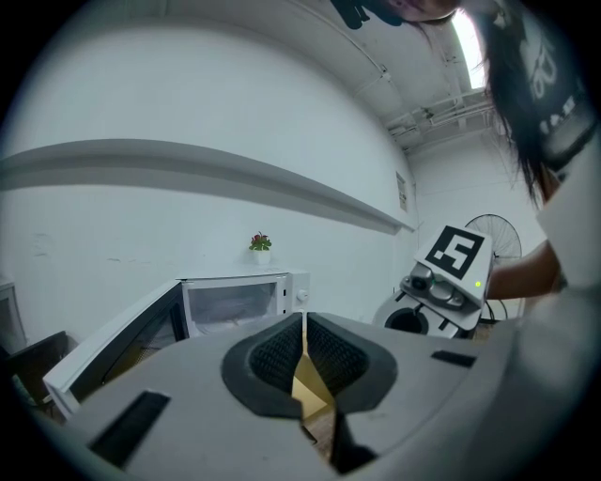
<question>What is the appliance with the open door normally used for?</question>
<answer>Heating food</answer>
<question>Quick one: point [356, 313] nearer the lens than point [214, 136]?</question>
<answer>no</answer>
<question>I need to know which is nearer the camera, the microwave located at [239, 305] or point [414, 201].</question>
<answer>the microwave located at [239, 305]</answer>
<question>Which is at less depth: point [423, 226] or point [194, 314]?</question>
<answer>point [194, 314]</answer>
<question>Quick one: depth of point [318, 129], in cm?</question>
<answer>roughly 85.0cm</answer>
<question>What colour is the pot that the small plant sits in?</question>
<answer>The plant's pot is white.</answer>
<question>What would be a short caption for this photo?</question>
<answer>Gripper facing an open white microwave</answer>
